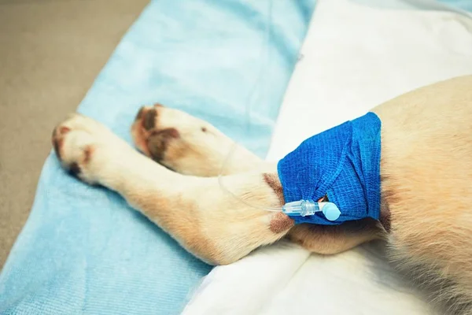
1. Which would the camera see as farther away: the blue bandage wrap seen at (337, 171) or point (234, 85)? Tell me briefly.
Looks like point (234, 85).
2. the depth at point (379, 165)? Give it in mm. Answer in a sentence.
It's roughly 390 millimetres from the lens.
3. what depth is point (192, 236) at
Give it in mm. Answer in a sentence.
I'd say 420 millimetres.
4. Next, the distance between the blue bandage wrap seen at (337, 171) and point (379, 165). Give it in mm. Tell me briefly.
Somewhere around 24 millimetres.
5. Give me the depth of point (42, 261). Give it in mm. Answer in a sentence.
The depth is 445 millimetres.
